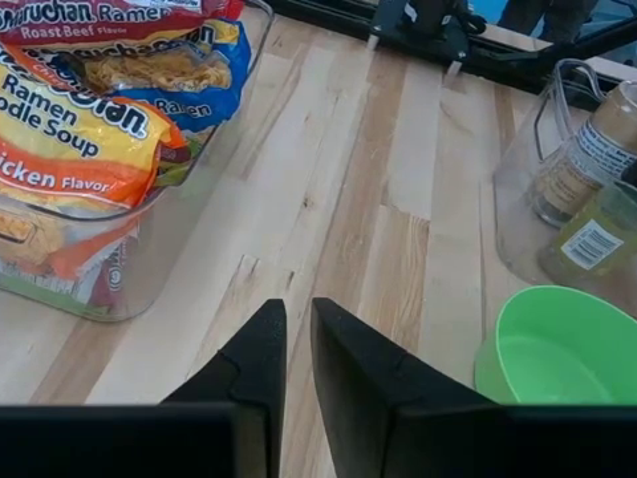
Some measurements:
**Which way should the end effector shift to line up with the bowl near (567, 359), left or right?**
right

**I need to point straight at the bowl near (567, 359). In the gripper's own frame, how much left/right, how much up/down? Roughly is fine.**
right 0.20 m, down 0.12 m

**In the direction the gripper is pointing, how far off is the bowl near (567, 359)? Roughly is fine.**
0.15 m

